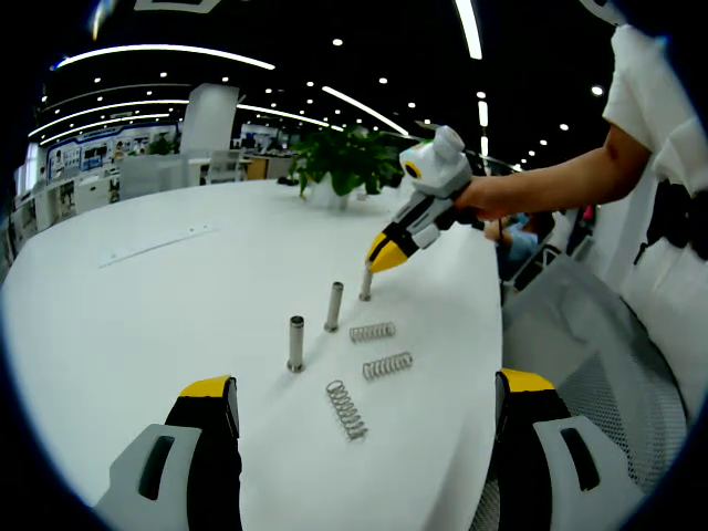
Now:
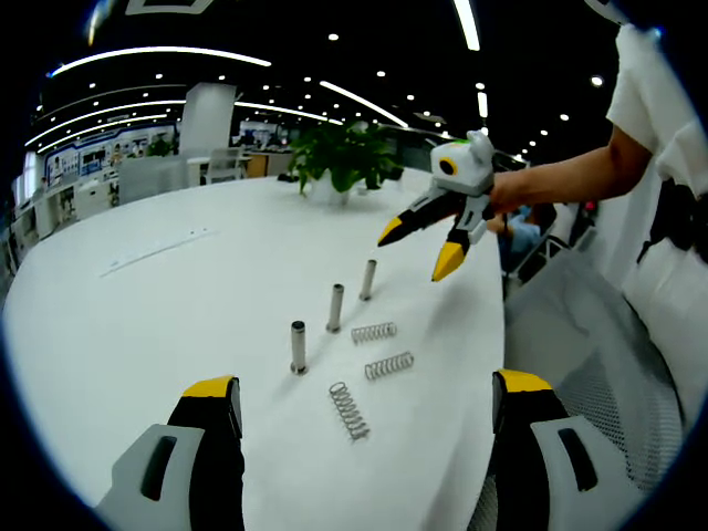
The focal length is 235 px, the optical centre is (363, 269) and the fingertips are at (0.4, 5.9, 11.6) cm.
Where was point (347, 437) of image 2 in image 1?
[344, 437]
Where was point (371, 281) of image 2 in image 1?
[370, 282]
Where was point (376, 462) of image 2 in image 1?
[374, 463]
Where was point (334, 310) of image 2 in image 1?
[333, 309]
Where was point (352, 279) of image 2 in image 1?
[351, 278]
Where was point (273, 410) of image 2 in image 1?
[270, 408]
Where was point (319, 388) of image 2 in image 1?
[316, 387]
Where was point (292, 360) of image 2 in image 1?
[289, 357]
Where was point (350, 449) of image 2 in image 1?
[347, 449]
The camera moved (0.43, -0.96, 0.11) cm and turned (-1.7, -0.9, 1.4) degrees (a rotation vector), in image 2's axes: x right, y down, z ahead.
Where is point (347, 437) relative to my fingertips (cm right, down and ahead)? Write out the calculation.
Same point in image 1: (344, 437)
Lens distortion: too large to triangulate
Estimated depth ≈ 15.3 cm
Right of the camera ≈ -1.3 cm
Down from the camera ≈ 13.5 cm
Offset = (right, down, depth) - fingertips = (-1.3, 13.5, 15.3) - (0.4, 5.9, 11.6) = (-1.7, 7.6, 3.7) cm
Between the fingers? no
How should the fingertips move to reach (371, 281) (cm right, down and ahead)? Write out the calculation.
Same point in image 1: (370, 282)
Lens distortion: small
With the camera's turn undone = (370, 282) rotated by (1.7, 0.9, -1.4) degrees = (374, 275)
Shift in y = 275 - 281 = -6 px, too small to triangulate
Estimated depth ≈ 31.9 cm
Right of the camera = (x - centre x) · depth / focal length = (371 - 363) · 31.9 / 235 = 1.1 cm
Down from the camera = (y - centre y) · depth / focal length = (281 - 269) · 31.9 / 235 = 1.6 cm
Offset = (right, down, depth) - fingertips = (1.1, 1.6, 31.9) - (0.4, 5.9, 11.6) = (0.7, -4.3, 20.3) cm
Between the fingers? no
